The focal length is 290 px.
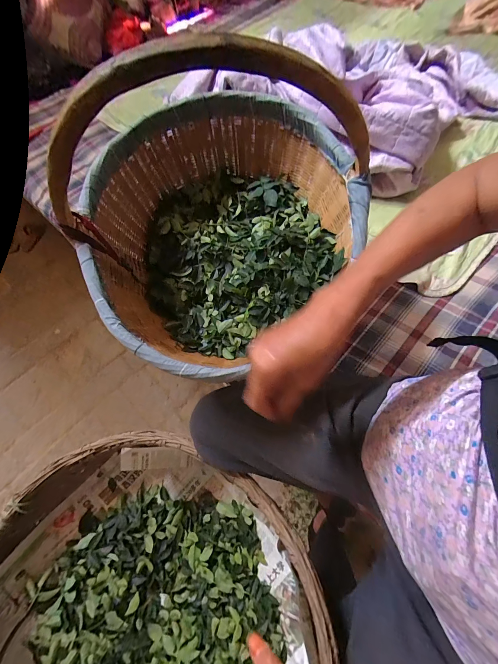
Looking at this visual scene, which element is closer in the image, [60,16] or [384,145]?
[384,145]

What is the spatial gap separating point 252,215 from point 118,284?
0.957 ft

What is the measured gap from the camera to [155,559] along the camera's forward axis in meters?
0.556

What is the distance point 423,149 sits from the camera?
24.87 inches

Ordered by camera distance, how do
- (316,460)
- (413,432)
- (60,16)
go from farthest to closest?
(60,16) > (316,460) > (413,432)

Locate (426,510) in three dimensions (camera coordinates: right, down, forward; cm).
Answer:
(16.8, 16.9, 27.3)

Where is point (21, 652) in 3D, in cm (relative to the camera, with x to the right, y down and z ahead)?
(-39.8, 56.1, 50.5)

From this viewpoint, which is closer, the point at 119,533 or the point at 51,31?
the point at 119,533

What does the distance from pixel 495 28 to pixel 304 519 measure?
6.094ft

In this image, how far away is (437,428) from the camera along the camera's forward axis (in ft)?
0.971

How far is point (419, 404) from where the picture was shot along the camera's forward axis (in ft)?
1.106

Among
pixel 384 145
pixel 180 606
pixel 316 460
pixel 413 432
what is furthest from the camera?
pixel 384 145

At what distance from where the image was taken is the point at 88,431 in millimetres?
1125

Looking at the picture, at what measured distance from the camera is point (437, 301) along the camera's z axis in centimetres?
56.6

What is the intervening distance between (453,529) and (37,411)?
1.401 m

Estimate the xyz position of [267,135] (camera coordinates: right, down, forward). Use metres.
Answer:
(0.035, -0.376, 0.552)

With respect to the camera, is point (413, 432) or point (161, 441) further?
point (161, 441)

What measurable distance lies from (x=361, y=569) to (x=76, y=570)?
70.2 centimetres

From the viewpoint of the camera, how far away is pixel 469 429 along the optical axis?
276 mm

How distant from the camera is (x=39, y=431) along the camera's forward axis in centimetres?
114.2

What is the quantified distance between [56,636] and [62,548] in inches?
5.08

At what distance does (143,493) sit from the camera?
24.11 inches

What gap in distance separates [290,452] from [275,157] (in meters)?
0.546
